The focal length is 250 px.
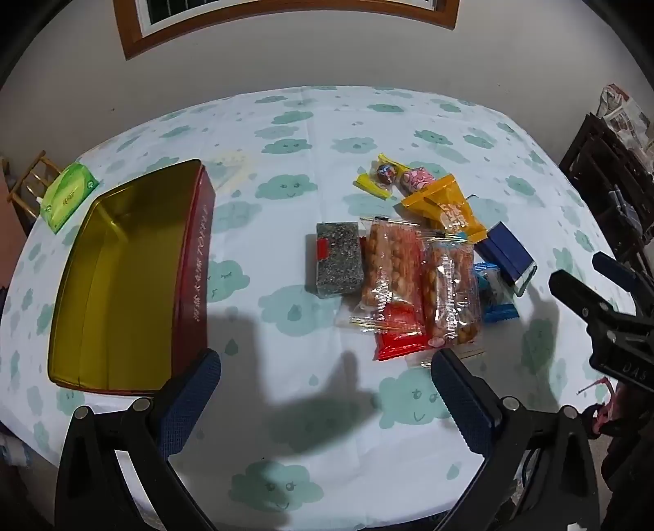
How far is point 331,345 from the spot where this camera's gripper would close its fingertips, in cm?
6.0

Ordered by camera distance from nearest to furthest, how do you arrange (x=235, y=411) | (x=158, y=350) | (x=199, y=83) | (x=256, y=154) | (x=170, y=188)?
(x=235, y=411)
(x=158, y=350)
(x=170, y=188)
(x=256, y=154)
(x=199, y=83)

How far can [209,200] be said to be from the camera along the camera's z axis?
240 mm

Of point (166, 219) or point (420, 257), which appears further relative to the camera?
point (166, 219)

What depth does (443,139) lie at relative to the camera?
343 millimetres

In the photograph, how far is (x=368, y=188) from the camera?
0.866 feet

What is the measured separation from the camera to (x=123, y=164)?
33.2 cm

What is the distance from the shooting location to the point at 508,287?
0.211m

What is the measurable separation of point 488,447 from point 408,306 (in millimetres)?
129

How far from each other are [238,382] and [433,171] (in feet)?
1.074

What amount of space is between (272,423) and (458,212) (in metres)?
0.244

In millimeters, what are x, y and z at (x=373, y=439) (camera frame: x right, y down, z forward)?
(34, 117, 153)

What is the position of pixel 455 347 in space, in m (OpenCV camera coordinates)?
(0.107, 0.057, 0.183)

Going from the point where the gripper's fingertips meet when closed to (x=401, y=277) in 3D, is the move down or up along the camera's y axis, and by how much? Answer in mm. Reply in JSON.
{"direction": "up", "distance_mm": 35}

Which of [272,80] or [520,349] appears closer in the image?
[520,349]

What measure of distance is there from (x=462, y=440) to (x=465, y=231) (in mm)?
185

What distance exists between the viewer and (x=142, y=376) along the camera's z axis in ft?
0.558

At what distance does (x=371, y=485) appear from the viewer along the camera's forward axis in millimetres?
135

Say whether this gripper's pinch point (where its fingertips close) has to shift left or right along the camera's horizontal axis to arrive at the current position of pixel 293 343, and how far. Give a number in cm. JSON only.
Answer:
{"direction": "left", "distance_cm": 2.5}

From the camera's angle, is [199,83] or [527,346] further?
[199,83]

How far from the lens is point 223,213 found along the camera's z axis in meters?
0.254

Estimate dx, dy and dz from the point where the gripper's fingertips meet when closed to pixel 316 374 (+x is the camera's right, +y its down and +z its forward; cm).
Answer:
(-0.7, 3.7, 4.7)

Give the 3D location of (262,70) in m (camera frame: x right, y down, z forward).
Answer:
(-0.263, -0.858, 0.754)

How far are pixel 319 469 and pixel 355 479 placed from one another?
0.027 meters

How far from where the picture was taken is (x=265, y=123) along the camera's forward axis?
13.98 inches

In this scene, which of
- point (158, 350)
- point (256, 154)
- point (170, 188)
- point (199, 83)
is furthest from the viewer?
point (199, 83)

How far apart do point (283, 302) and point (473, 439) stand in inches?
6.75
